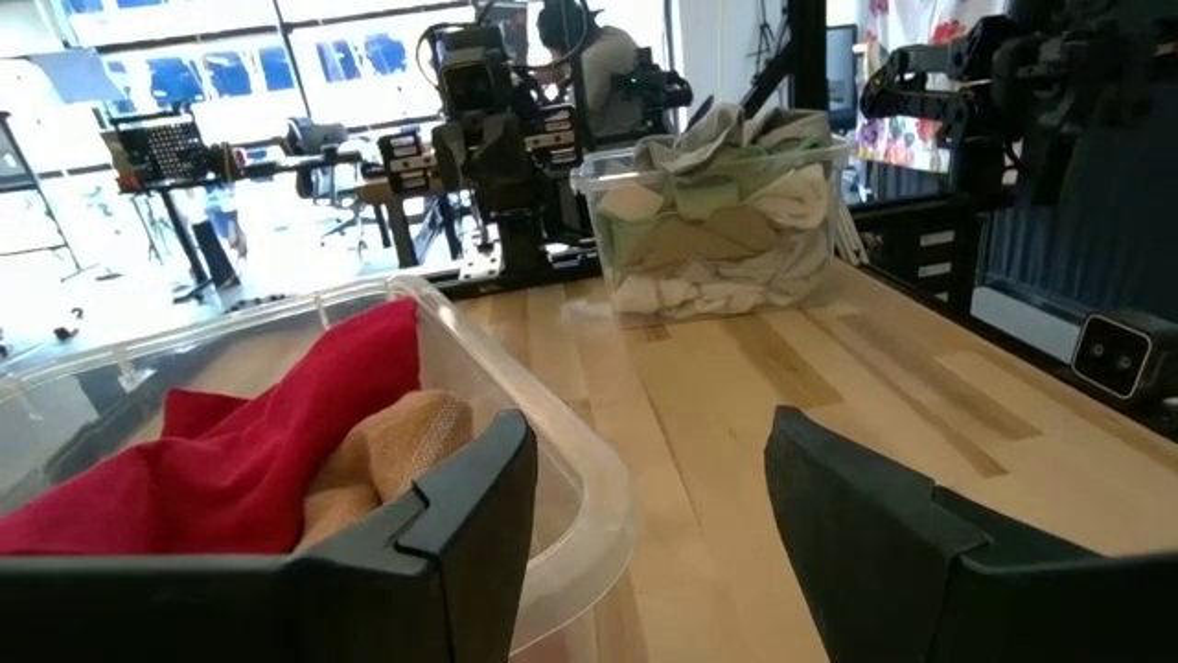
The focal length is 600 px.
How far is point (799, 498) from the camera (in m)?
0.090
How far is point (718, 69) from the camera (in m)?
3.808
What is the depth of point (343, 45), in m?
3.450
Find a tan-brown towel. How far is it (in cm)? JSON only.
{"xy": [407, 439], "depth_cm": 23.1}
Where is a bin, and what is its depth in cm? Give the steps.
Pixel: (718, 232)
Opposite edges: (596, 238), (833, 226)
Apparent span = sqrt((833 - 596)^2 + (238 - 226)^2) = 237 px
Real span ≈ 25.5 cm
Distance = focal length * real span / apparent span = 600 * 25.5 / 237 = 64.6 cm
